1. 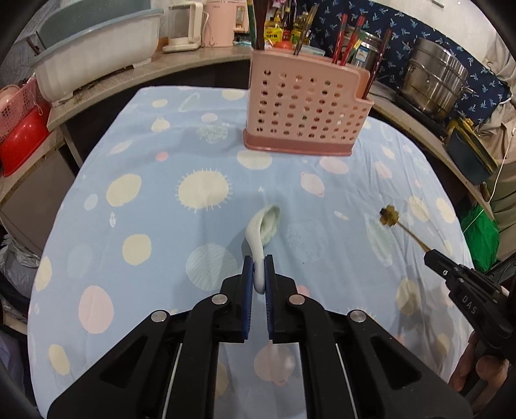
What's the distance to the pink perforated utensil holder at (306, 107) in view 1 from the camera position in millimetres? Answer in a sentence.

Relative to the camera, the pink perforated utensil holder at (306, 107) in view 1 sits at a depth of 233 mm.

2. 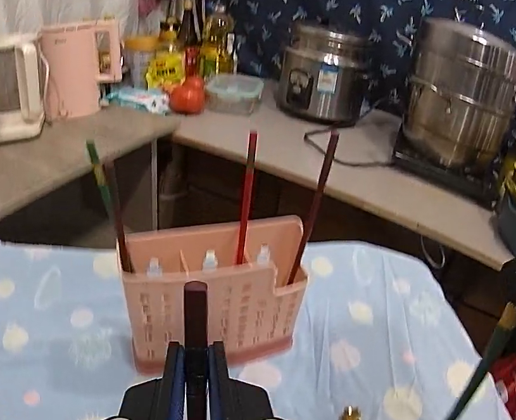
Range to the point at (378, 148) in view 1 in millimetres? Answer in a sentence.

The z-distance from the camera to the point at (378, 148) in view 1 is 340 mm.

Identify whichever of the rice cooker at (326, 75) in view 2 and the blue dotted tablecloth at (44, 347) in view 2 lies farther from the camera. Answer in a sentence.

Seen from the camera, of the rice cooker at (326, 75) in view 2 and the blue dotted tablecloth at (44, 347) in view 2 the further one is the rice cooker.

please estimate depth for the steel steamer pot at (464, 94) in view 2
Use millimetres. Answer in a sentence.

The photo places the steel steamer pot at (464, 94) in view 2 at a depth of 729 mm.

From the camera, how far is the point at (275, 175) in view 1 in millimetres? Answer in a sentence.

The camera sees the point at (275, 175) in view 1 at a depth of 254 mm.

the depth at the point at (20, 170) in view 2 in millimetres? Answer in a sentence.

The distance from the camera to the point at (20, 170) in view 2 comes out to 611 mm.

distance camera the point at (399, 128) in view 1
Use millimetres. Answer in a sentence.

The distance from the camera to the point at (399, 128) in view 1 comes out to 493 mm.

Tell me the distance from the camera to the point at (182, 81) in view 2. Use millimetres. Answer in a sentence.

Looking through the camera, the point at (182, 81) in view 2 is about 1064 mm away.

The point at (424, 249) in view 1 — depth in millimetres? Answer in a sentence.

The distance from the camera to the point at (424, 249) in view 1 is 208 mm.

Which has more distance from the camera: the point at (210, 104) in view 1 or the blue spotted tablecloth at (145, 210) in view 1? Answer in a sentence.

For the blue spotted tablecloth at (145, 210) in view 1 versus the point at (210, 104) in view 1, the deeper object is the point at (210, 104) in view 1.

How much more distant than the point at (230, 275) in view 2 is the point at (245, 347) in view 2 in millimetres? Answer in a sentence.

The distance from the camera to the point at (245, 347) in view 2 minus the distance to the point at (230, 275) in view 2 comes out to 74 mm.

